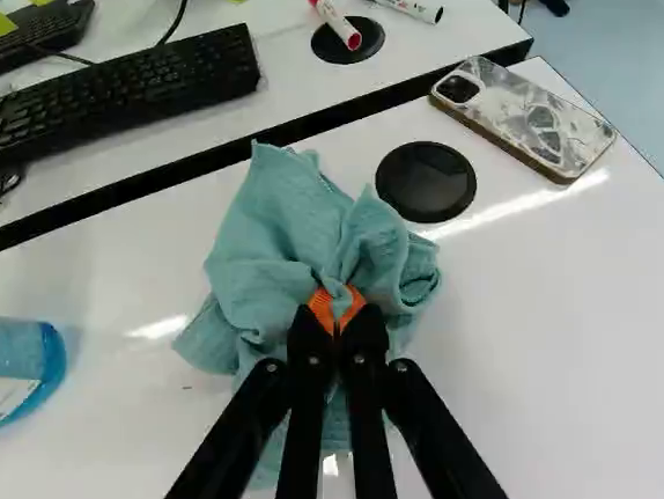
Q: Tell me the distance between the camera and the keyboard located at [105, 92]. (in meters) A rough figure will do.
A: 0.30
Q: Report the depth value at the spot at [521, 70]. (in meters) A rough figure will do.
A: 0.29
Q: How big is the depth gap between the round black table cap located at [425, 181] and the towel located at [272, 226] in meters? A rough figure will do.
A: 0.09
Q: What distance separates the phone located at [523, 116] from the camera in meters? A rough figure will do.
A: 0.26
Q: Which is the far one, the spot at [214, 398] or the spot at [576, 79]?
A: spot at [576, 79]
